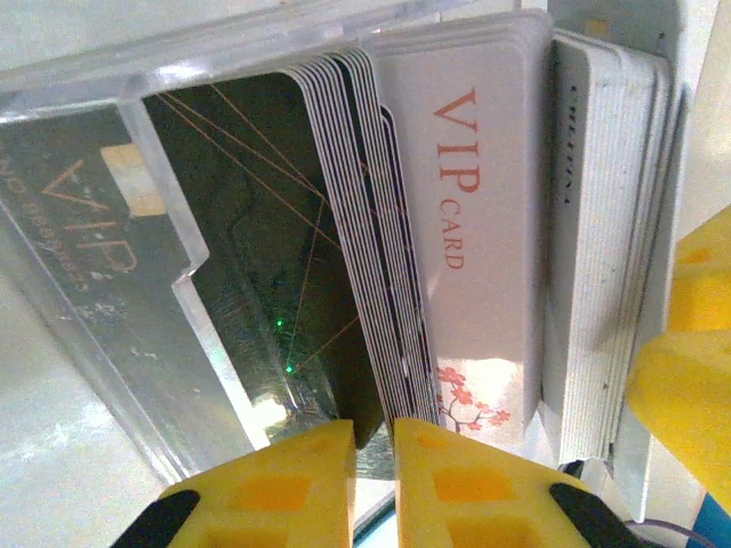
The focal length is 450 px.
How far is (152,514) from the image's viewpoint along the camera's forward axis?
58 millimetres

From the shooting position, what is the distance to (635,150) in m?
0.06

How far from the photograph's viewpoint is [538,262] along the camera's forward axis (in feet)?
0.26

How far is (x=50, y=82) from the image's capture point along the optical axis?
0.08m

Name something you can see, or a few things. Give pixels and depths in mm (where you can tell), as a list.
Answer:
- credit cards (366, 228): 68 mm
- dark card (80, 228)
- white card (480, 228): 74 mm

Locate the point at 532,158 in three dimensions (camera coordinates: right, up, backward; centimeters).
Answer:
(2.5, 1.7, -6.7)

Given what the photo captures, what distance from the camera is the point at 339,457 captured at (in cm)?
7.3

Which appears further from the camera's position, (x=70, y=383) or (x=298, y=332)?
(x=70, y=383)

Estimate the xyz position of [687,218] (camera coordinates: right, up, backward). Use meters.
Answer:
(0.396, 0.068, -0.549)

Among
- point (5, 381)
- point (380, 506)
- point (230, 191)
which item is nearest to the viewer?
point (230, 191)

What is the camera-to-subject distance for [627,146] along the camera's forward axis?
63 mm

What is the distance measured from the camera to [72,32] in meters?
0.08

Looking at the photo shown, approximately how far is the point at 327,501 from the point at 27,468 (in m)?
0.07

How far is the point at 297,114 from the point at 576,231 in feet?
0.16

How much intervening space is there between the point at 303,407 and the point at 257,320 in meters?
0.02

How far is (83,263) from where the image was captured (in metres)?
0.08

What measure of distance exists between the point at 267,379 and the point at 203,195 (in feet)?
0.12

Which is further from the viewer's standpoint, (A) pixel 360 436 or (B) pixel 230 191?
(A) pixel 360 436
